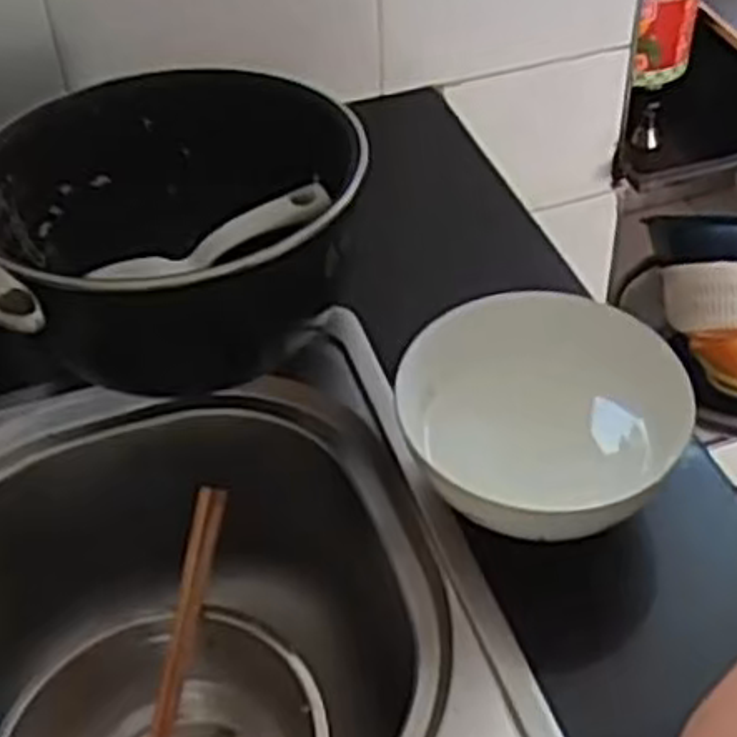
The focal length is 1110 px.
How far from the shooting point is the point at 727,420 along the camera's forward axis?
1427mm

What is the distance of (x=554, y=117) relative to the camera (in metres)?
1.005

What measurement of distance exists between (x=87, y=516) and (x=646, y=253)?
101.4cm

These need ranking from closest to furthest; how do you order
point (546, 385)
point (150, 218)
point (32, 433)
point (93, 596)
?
point (546, 385) < point (32, 433) < point (150, 218) < point (93, 596)

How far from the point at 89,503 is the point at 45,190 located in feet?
0.745

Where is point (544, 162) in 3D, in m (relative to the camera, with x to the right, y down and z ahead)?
(0.169, -0.198, 1.043)

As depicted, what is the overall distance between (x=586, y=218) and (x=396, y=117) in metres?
0.290

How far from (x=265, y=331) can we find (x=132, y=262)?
106mm

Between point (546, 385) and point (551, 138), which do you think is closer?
point (546, 385)

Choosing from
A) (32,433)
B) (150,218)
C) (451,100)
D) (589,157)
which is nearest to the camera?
(32,433)

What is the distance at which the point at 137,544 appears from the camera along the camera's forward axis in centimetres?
84.6

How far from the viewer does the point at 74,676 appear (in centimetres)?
69.2

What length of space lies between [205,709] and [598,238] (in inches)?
25.05

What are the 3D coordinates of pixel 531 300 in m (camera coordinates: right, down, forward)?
(0.095, -0.040, 0.637)

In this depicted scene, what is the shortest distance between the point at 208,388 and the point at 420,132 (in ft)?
1.120

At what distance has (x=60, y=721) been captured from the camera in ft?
2.260

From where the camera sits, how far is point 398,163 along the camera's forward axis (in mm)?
893

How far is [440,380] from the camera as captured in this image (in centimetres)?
63.4

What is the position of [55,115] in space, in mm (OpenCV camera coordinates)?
(-202, -165, 723)

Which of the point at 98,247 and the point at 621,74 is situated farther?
the point at 621,74

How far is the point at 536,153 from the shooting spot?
1.029 metres

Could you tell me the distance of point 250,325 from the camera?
0.677m
